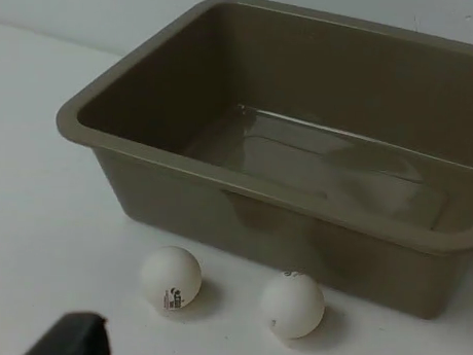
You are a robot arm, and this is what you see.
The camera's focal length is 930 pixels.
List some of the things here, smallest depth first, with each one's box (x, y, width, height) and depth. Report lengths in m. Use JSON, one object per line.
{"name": "white ball", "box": [260, 272, 66, 68], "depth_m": 0.554}
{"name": "white ball", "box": [140, 246, 62, 65], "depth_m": 0.581}

